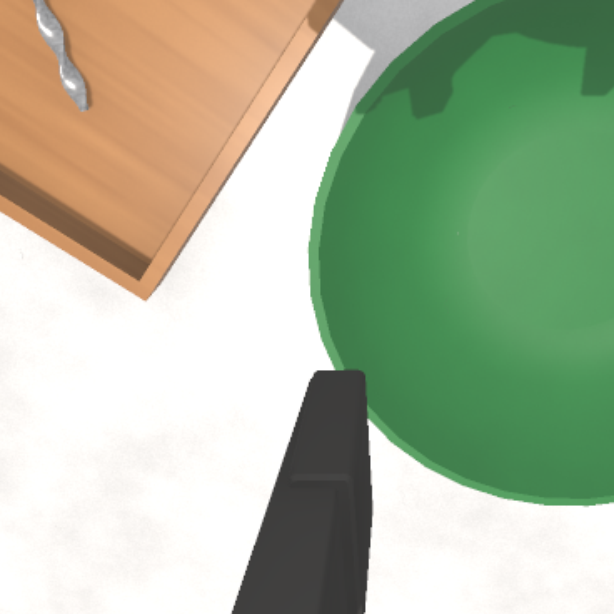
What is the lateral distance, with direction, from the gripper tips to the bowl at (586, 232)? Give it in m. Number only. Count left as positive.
-0.045

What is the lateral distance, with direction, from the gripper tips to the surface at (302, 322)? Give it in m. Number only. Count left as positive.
0.052

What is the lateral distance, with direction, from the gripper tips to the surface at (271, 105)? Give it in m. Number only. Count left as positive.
0.054

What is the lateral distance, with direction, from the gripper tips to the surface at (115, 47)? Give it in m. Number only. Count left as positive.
0.102

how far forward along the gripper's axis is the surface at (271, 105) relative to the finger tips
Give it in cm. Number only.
13.9

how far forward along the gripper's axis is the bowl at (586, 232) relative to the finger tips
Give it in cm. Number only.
14.9

